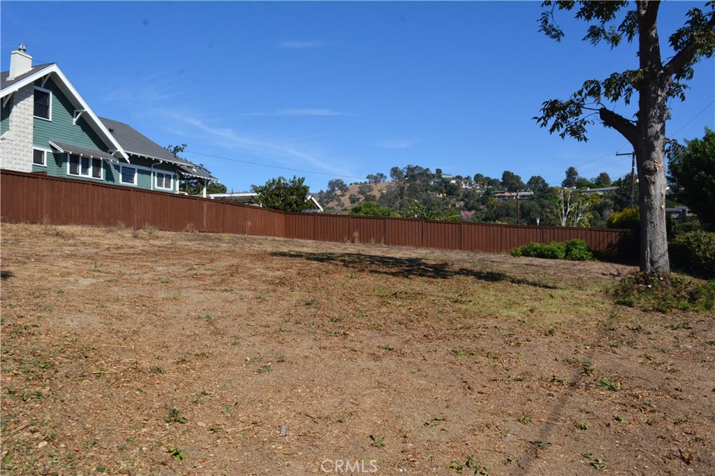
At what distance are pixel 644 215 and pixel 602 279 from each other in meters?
3.36

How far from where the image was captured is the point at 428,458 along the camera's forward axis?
4.83 m

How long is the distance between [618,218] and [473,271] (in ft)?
56.7

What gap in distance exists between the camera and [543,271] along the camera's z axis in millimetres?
17641

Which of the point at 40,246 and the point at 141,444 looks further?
the point at 40,246

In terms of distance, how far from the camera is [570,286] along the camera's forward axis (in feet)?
46.3

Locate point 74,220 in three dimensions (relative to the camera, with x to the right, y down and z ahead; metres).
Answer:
(-9.76, -0.61, 18.88)

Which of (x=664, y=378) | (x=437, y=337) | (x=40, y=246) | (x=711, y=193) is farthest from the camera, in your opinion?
(x=711, y=193)

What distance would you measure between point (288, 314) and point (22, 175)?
504 inches

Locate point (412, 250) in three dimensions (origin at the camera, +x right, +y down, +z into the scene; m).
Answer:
(2.64, 0.59, 26.33)

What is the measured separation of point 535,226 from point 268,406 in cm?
2609

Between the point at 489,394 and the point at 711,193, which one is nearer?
the point at 489,394

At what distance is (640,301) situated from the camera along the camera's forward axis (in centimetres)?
1180

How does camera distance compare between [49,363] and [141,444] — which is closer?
[141,444]

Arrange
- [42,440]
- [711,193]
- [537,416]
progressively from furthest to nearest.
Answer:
[711,193] > [537,416] > [42,440]

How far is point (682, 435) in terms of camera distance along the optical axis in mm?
5422

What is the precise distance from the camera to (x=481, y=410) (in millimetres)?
5895

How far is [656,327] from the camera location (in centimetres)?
992

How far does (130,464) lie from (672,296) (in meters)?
11.6

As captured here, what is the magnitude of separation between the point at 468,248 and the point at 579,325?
20.6 metres

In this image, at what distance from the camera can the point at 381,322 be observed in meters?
9.15

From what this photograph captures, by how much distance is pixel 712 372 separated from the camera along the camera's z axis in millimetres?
7340

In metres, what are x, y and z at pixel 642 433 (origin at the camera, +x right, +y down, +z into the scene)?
(2.84, 1.95, 5.46)
